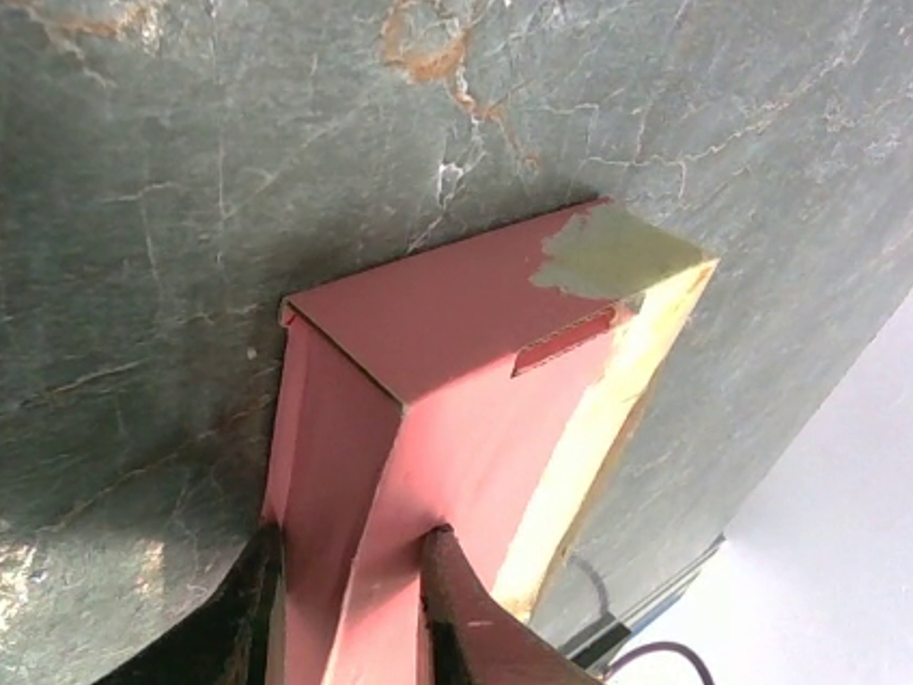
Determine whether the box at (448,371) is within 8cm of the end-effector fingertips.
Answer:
Yes.
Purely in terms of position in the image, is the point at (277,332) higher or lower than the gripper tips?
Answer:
Higher.
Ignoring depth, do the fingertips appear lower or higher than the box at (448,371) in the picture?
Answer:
Lower.
